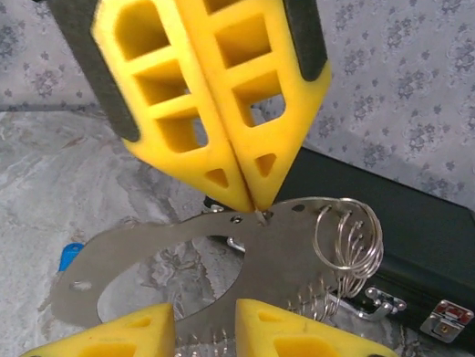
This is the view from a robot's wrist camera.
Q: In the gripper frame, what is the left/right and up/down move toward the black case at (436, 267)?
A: Right 212 mm, down 133 mm
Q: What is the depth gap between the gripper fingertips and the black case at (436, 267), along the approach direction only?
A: ~186 mm
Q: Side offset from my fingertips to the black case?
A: Right 212 mm
